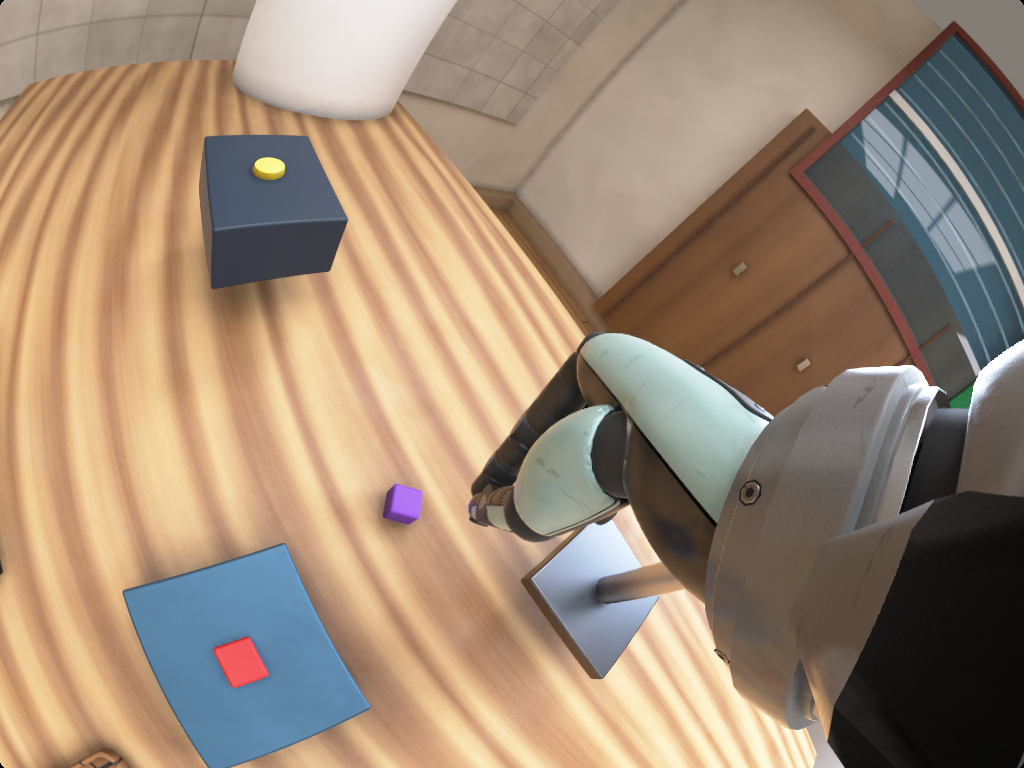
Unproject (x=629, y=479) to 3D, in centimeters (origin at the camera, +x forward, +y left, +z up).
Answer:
(7.7, -2.5, -2.0)

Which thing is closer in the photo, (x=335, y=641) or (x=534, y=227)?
(x=335, y=641)

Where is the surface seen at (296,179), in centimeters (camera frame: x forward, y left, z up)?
(20.8, 14.7, 14.0)

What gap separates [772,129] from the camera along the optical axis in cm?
119.9

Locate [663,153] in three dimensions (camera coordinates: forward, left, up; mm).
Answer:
(1591, -763, 1162)

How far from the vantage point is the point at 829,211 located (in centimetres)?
107.5

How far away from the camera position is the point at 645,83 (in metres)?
1.500

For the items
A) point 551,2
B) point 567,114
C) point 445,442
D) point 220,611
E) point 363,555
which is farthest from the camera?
point 567,114

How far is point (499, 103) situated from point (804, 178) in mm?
1403

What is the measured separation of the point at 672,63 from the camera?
4.477ft

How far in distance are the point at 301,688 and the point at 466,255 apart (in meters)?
0.434

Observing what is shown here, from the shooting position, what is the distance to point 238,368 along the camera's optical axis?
0.219m

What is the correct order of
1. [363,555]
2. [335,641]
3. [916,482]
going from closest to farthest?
[916,482] → [335,641] → [363,555]

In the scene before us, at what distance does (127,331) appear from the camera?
0.171 meters

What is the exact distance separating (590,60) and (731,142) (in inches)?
32.26

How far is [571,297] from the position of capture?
210.3 cm

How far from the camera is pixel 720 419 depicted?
67mm

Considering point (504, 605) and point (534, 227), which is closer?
point (504, 605)

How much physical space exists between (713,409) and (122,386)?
0.306 metres

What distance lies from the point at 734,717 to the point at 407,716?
41.0 centimetres

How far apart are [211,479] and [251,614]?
3.45 inches

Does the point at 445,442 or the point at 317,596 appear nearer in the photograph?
the point at 317,596

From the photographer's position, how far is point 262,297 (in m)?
0.255
